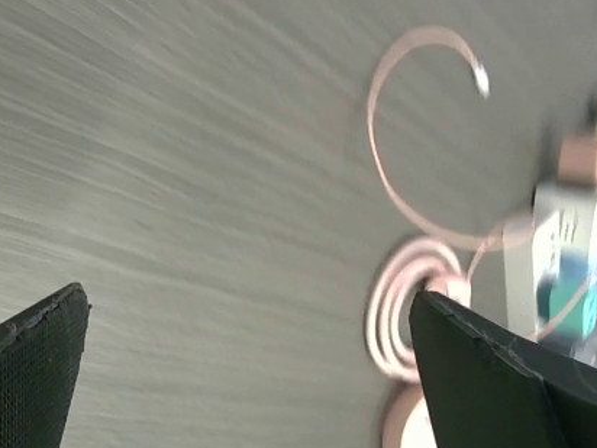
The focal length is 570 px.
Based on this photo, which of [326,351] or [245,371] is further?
[326,351]

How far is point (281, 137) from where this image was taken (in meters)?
0.344

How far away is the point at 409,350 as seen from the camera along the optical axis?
474 millimetres

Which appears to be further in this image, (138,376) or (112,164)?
(138,376)

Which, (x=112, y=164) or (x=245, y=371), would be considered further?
(x=245, y=371)

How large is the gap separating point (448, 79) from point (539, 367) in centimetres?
38.3

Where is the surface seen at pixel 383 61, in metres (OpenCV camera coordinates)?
(0.057, -0.110, 0.391)

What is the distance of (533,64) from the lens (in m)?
0.526

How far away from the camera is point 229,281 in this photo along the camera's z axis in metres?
0.336

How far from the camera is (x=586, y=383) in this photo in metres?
0.085

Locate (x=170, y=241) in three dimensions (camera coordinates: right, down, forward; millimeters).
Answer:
(-69, 9, 303)

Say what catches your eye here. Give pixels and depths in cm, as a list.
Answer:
- socket (418,441): 46.0 cm

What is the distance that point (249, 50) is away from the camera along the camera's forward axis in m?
0.317

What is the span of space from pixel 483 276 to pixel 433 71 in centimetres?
20.5

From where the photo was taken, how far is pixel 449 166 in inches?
18.38

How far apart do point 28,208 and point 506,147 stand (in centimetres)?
41.5

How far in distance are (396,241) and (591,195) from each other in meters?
0.222

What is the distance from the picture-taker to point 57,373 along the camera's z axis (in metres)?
0.121
